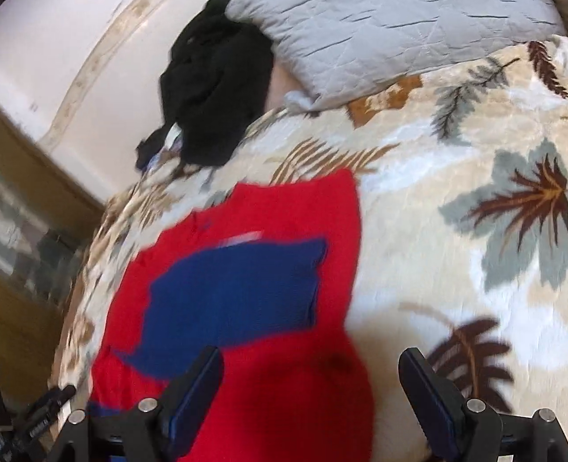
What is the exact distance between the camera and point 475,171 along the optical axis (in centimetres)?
19.4

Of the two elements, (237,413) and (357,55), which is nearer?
(237,413)

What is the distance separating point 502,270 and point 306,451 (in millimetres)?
171

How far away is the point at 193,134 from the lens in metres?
0.554

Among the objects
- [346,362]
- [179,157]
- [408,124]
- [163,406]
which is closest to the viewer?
[163,406]

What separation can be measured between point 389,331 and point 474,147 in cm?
19.8

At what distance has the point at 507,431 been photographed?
0.143 ft

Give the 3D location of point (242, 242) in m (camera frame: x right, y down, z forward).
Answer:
(-0.041, 0.011, 0.270)

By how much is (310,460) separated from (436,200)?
21.3 centimetres

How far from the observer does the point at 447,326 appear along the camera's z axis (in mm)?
136

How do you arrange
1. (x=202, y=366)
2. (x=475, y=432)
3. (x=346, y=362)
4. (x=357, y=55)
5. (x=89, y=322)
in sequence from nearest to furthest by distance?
(x=475, y=432) → (x=202, y=366) → (x=346, y=362) → (x=357, y=55) → (x=89, y=322)

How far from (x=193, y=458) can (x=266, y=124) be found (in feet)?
1.734

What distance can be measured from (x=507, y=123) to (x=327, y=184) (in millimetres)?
212

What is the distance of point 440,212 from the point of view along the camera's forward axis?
0.629ft

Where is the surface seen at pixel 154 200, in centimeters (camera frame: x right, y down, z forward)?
(-29.2, -7.7, 57.0)

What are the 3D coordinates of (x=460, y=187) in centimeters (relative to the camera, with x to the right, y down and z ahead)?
(14.6, -4.3, 19.5)

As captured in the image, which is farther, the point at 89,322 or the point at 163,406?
the point at 89,322

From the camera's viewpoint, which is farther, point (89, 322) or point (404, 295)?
point (89, 322)

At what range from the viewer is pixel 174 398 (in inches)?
2.76

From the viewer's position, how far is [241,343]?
0.199 meters

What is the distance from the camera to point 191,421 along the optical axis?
2.72 inches

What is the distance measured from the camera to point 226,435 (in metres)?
0.154

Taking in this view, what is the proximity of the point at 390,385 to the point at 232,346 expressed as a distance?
0.125 meters
